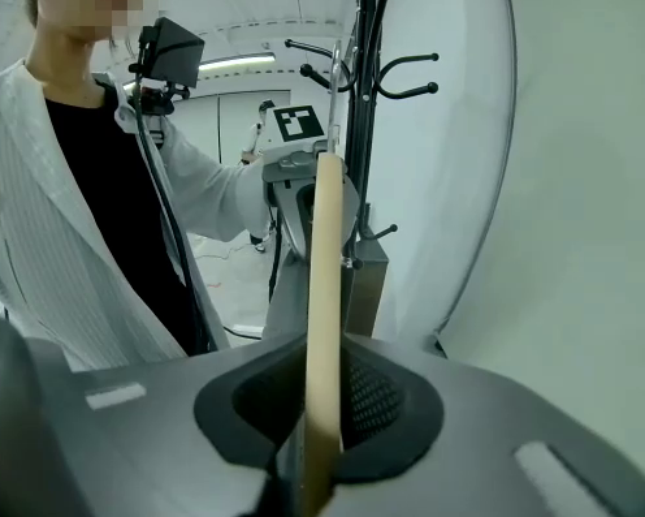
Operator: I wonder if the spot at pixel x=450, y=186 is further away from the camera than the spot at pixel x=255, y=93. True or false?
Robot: False
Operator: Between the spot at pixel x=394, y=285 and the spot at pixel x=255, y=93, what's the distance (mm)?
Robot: Roughly 4835 mm
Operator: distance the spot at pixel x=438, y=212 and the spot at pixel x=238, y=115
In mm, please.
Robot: Roughly 4900 mm
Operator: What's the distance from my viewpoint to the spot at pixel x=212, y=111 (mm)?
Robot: Roughly 3504 mm
